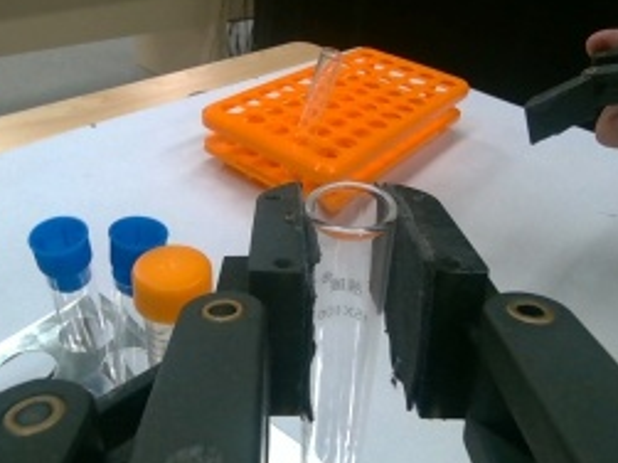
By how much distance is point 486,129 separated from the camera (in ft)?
1.781

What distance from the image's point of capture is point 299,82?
473 mm

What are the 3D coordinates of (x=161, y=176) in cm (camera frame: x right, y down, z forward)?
(-11.4, -4.3, 40.8)

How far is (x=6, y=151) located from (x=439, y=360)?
0.422 m

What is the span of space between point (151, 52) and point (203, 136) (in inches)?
74.46

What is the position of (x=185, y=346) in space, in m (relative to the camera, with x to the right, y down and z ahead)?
(-0.015, 0.014, 0.066)

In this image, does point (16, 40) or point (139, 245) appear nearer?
point (139, 245)

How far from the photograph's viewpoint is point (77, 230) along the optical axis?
0.154 m

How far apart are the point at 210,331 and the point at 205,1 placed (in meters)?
1.978

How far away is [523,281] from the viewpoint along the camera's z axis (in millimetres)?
358

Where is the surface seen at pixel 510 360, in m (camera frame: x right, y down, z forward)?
(0.025, 0.016, 0.067)

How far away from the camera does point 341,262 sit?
3.75 inches

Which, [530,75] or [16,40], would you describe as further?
[16,40]

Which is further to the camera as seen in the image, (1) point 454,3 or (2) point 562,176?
(1) point 454,3

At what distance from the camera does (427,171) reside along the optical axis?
1.510ft

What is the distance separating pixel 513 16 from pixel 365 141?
93.7 cm

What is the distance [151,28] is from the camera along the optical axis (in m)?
1.743

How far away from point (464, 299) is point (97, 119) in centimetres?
49.9

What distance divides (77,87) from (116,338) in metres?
2.088

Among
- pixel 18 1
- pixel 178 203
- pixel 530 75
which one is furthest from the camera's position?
pixel 18 1

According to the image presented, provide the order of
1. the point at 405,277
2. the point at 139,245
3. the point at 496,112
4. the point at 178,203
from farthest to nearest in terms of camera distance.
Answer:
the point at 496,112 > the point at 178,203 > the point at 139,245 > the point at 405,277

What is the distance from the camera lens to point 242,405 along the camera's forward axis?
5.7cm

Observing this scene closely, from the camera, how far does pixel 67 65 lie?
85.14 inches
